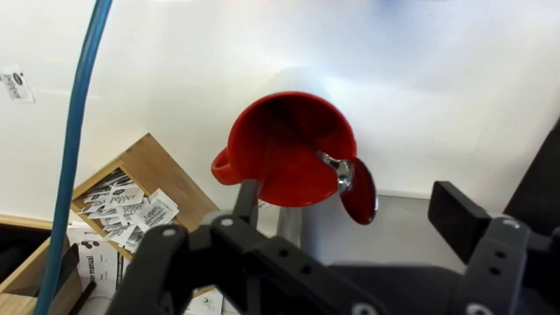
> What's the z-distance of the mug located at x=291, y=144 from the camera in cm?
28.8 cm
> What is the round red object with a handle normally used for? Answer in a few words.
Holding drinks
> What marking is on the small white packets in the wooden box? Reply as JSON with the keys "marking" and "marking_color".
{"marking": "printed lettering", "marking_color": "black"}
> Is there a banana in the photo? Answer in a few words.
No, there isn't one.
